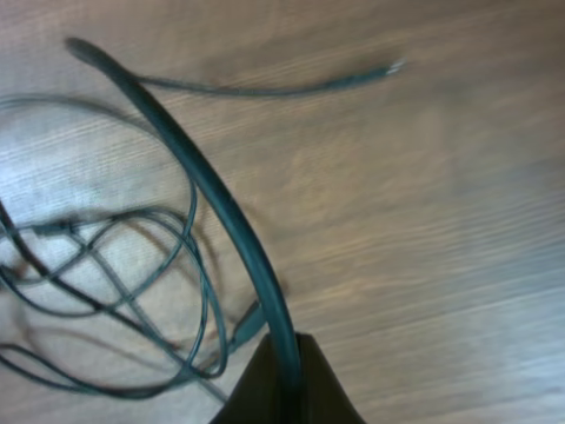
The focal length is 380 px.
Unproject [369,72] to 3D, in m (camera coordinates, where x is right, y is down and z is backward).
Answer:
(0.050, -0.080, -0.218)

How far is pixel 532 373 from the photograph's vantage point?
23.8 centimetres

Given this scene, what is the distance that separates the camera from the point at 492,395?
0.24 meters

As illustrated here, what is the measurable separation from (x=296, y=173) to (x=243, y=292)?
0.263ft

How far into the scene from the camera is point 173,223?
0.23 metres

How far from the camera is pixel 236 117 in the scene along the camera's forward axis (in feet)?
0.73

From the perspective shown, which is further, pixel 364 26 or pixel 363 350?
pixel 363 350

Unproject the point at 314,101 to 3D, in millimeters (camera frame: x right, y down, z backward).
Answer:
(19, -64, -221)

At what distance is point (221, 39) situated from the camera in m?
0.22

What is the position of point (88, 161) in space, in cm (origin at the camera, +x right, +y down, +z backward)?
(-11.6, -3.0, -23.0)

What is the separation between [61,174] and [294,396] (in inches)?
8.59

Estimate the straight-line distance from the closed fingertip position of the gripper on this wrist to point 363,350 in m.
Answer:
0.16

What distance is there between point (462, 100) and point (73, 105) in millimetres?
227

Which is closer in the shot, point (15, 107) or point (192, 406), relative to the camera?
point (15, 107)

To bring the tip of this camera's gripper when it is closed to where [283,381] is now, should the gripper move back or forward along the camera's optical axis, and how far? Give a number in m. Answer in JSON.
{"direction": "back", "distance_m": 0.024}

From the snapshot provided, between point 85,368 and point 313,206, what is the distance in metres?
0.18

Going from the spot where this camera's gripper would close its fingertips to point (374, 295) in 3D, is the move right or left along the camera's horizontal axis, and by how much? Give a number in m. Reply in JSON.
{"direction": "right", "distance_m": 0.055}

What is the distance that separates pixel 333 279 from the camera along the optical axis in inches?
9.24

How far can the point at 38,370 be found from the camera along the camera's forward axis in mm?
249

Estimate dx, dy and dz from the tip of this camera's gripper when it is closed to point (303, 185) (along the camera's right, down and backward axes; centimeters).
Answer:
(1.0, -5.0, -13.3)

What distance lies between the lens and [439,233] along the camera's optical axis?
228 mm

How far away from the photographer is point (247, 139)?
0.23 m

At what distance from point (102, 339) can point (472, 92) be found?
27.2 cm

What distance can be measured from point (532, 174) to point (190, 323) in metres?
0.23
